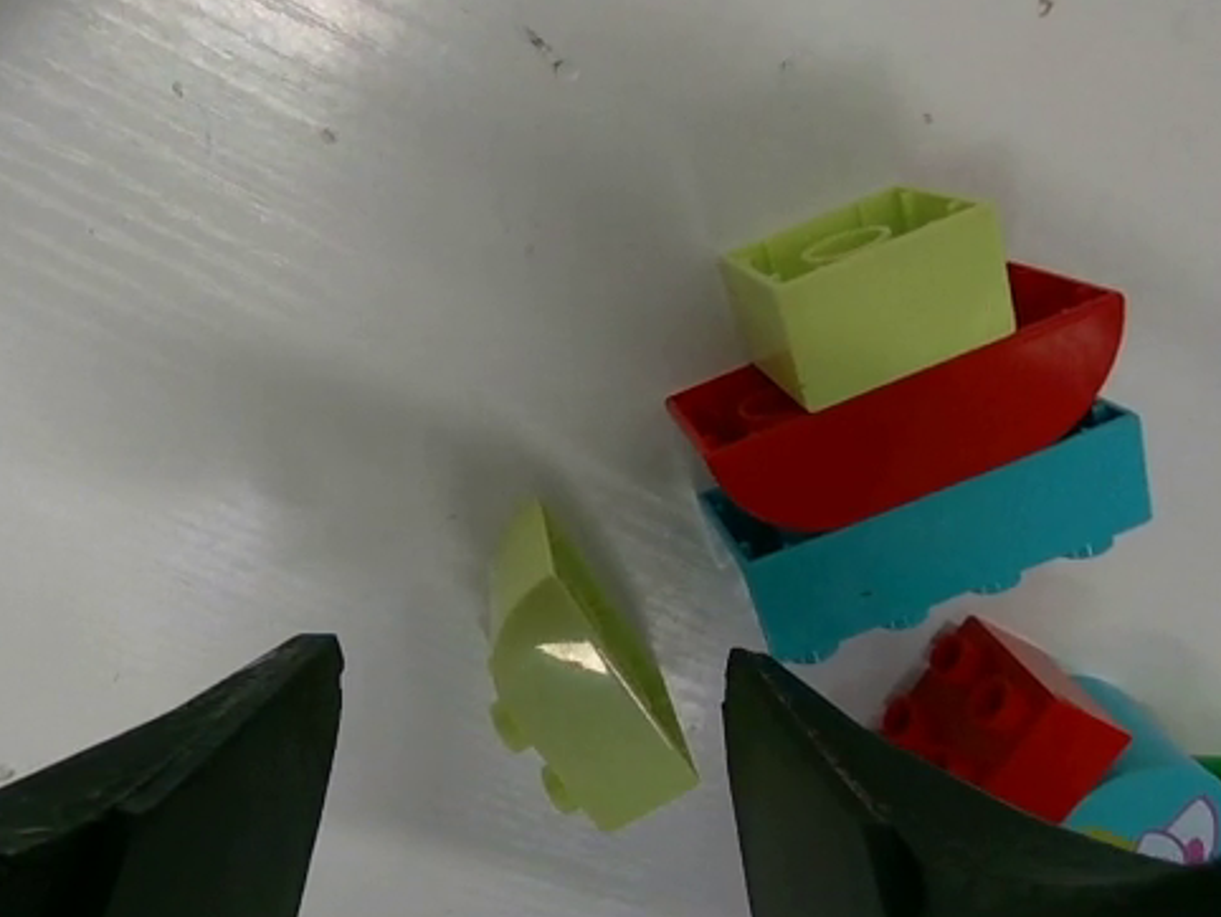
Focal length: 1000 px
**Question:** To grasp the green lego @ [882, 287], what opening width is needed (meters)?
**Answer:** around 0.04 meters

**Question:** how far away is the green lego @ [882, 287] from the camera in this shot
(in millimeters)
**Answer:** around 135 millimeters

